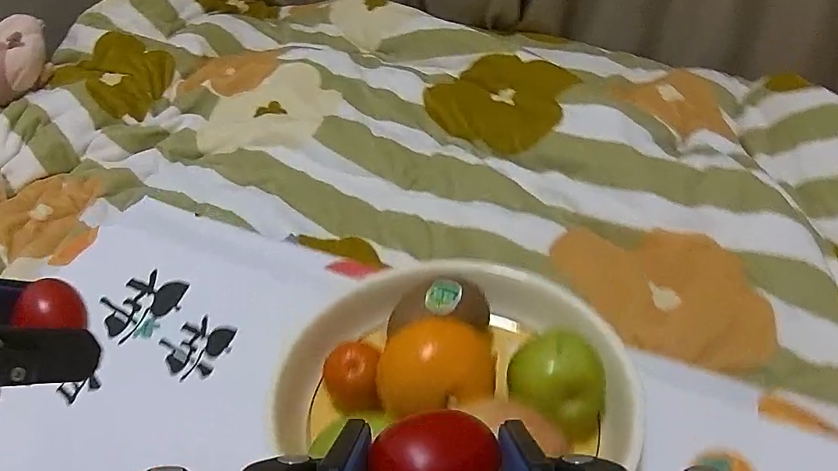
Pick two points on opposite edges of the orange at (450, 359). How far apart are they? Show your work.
True size: about 5.9 cm
Edges: (377, 375), (493, 350)
Size in the image = sqrt((493 - 377)^2 + (375 - 350)^2) = 119 px
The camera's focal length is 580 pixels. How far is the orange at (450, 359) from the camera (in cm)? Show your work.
Depth = focal length * true size / size in the image = 580 * 5.9 / 119 = 28.8 cm
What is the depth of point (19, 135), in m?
0.856
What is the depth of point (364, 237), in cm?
74.1
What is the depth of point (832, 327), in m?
0.563
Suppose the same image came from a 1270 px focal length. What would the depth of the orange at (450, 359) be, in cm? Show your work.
Depth = focal length * true size / size in the image = 1270 * 5.9 / 119 = 63.0 cm
